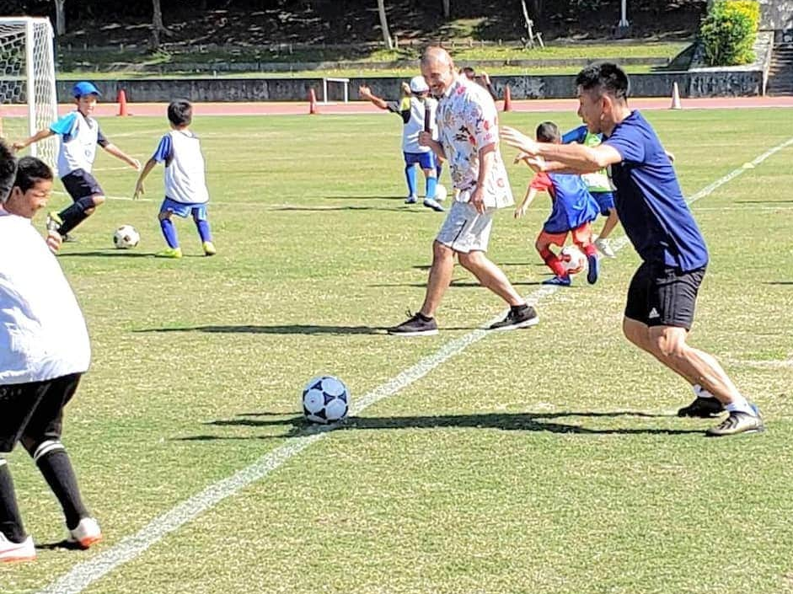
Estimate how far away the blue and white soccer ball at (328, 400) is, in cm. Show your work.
Edges: (325, 375), (325, 424)
Real size ≈ 25.8 cm
Apparent size = 424 - 375 = 49 px
Focal length ≈ 1520 px
Depth = focal length × real size / apparent size = 1520 × 25.8 / 49 = 800.3 cm
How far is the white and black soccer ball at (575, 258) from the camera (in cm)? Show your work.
Edges: (573, 245), (573, 275)
Real size ≈ 25.7 cm
Apparent size = 275 - 245 = 30 px
Depth = focal length × real size / apparent size = 1520 × 25.7 / 30 = 1302.1 cm
